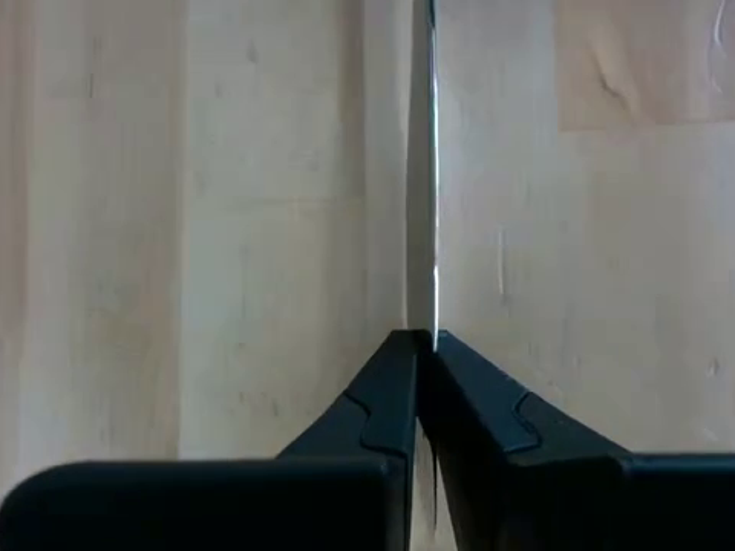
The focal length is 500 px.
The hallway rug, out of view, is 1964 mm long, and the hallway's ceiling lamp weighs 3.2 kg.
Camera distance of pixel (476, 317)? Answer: 94 mm
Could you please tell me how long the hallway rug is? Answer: 1964 mm
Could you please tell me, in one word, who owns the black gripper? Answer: Unknown
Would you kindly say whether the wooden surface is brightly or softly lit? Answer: The wooden surface is softly lit, without harsh glare across it.
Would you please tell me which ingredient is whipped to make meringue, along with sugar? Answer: Egg whites
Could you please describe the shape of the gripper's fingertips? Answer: They are wedge-shaped, tapering towards the point where they meet.
